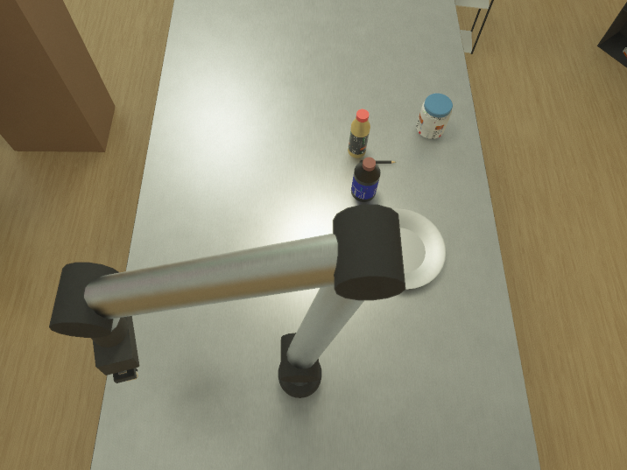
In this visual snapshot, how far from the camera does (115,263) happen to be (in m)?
2.119

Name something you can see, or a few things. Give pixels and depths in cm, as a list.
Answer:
- jar (434, 115): 127.7 cm
- bottle (365, 180): 118.9 cm

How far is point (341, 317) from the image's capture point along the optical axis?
0.614m

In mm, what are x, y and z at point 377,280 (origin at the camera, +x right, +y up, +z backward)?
(60, -42, -472)

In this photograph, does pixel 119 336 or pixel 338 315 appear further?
pixel 119 336

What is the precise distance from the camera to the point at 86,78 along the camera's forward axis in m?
2.142

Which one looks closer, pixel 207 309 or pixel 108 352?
pixel 108 352

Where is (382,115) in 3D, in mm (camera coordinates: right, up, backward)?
(190, 330, -1394)

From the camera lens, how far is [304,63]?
147.2 centimetres

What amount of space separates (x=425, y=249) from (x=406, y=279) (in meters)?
0.095

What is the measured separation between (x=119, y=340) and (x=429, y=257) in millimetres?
729

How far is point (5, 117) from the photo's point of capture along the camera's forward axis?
2.135 meters

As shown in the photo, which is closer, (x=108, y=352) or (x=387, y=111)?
(x=108, y=352)

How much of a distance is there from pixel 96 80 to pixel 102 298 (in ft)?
6.438

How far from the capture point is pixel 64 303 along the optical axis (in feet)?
1.959

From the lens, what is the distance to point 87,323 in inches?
23.26

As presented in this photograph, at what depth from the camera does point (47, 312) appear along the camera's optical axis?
6.634 feet

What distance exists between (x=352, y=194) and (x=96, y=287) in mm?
780
